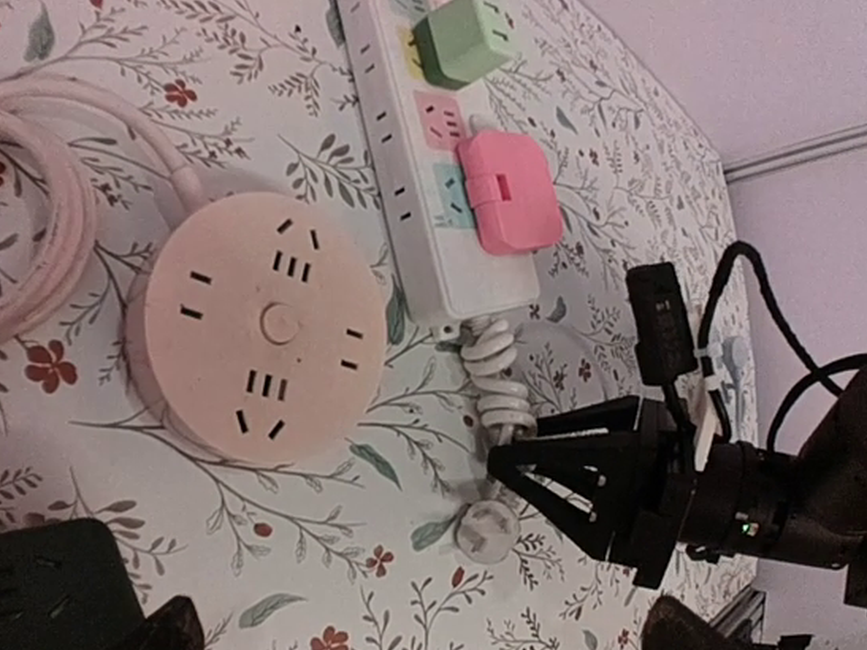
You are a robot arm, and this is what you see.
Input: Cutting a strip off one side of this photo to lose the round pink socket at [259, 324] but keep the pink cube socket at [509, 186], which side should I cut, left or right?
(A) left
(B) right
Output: (A)
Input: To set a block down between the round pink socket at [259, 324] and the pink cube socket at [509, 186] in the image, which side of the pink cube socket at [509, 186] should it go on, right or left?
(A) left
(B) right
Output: (A)
